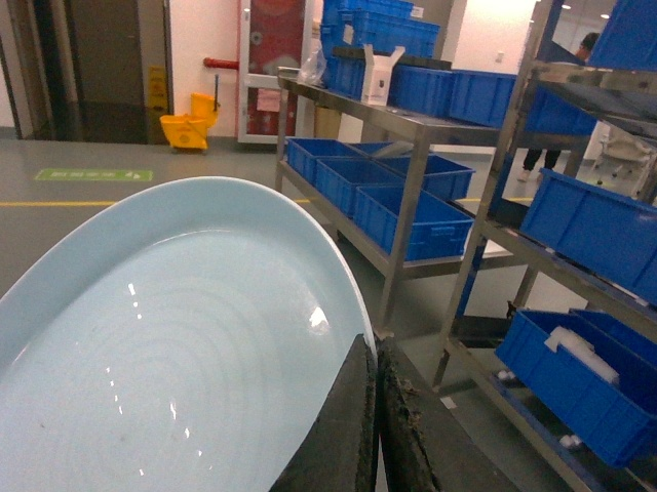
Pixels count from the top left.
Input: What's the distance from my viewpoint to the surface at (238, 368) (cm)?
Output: 13.5 cm.
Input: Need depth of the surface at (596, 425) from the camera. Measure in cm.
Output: 101.9 cm.
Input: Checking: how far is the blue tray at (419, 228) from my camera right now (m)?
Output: 1.516 m.
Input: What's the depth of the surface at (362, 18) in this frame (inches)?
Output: 75.3 in.
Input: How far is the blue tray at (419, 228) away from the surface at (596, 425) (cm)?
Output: 80.0 cm.
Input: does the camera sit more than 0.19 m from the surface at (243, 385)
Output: Nope.
